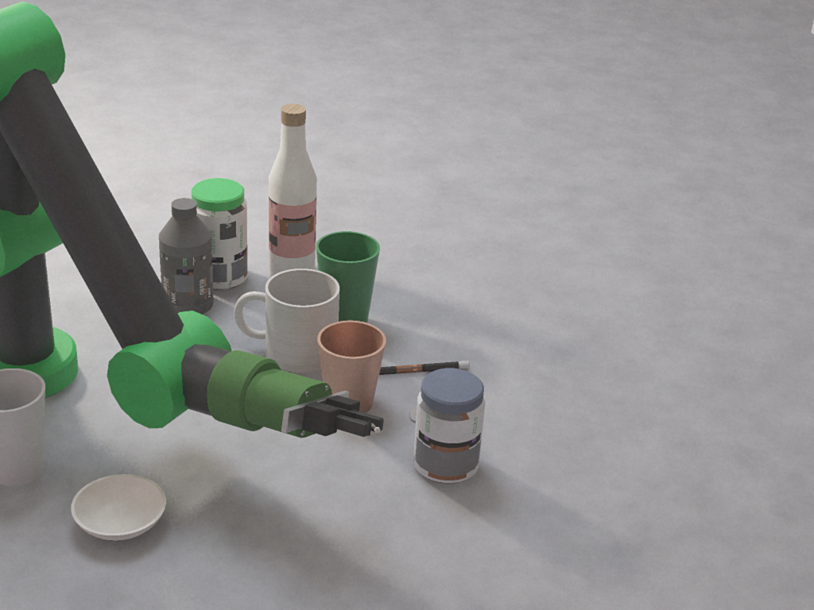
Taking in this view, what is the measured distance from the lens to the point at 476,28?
253.1 cm

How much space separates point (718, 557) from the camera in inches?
51.26

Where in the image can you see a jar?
(449, 426)

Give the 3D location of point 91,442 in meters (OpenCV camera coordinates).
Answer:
(-0.334, 0.146, 1.401)

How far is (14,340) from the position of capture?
1.435 metres

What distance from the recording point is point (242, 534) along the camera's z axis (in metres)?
1.293

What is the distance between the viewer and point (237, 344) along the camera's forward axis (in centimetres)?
157.3

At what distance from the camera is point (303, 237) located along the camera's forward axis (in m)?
1.662

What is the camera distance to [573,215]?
190.0 cm

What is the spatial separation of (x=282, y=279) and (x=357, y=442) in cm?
23.5

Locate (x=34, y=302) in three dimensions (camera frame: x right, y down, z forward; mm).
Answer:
(-399, -3, 1422)

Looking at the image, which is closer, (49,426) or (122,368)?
(122,368)

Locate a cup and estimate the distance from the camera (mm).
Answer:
[352, 272], 1542 mm

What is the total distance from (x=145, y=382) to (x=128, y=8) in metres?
1.419

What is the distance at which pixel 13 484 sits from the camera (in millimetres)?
1334

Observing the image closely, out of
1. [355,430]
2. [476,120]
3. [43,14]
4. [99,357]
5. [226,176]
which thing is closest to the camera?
[355,430]

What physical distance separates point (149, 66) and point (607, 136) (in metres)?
0.795

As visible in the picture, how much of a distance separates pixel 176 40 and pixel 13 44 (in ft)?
3.810

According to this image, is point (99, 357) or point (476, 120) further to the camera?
point (476, 120)
